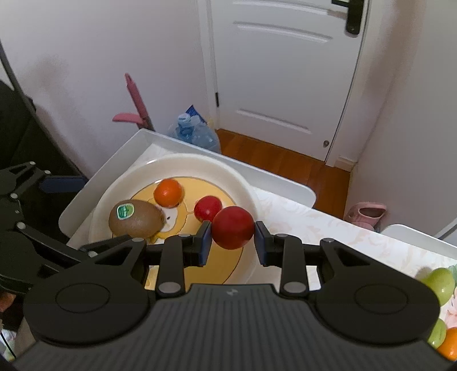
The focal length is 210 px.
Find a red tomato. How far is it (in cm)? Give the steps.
Position in the image: (232, 229)
Edge pixels: (218, 244), (247, 211)
Size in the image = sqrt((247 - 218)^2 + (244 - 211)^2) = 44 px
Actual size: about 2.9 cm
Distance = focal length * actual size / size in the image = 210 * 2.9 / 44 = 13.8 cm
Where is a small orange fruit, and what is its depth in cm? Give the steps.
Position in the image: (168, 192)
Edge pixels: (160, 205), (177, 181)
Size in the image = sqrt((177 - 160)^2 + (205 - 181)^2) = 29 px
Actual size: about 3.5 cm
Distance = focal length * actual size / size in the image = 210 * 3.5 / 29 = 25.3 cm
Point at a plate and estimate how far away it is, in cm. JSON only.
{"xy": [134, 183], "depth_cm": 26.5}
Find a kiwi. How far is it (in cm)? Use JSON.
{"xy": [135, 218], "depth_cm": 21.0}
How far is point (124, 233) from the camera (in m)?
0.21
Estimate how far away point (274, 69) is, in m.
0.99
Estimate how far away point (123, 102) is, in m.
0.75
